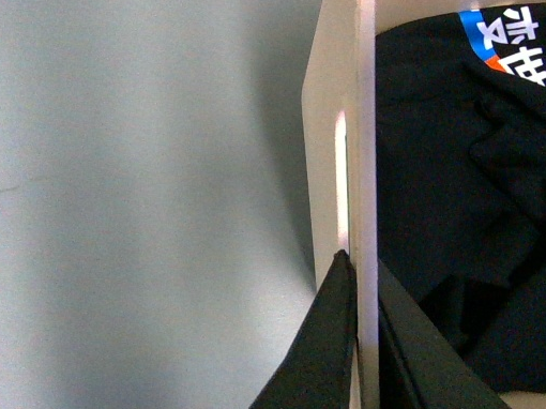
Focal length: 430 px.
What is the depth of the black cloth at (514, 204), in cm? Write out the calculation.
Physical size ≈ 24.4 cm
Opposite edges: (514, 6), (514, 388)
Size in pixels = 388 - 6 = 382 px
Depth = focal length · physical size / size in pixels = 430 · 24.4 / 382 = 27.5 cm
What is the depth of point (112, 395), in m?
0.311
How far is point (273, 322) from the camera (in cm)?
32.3
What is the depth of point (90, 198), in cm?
32.3
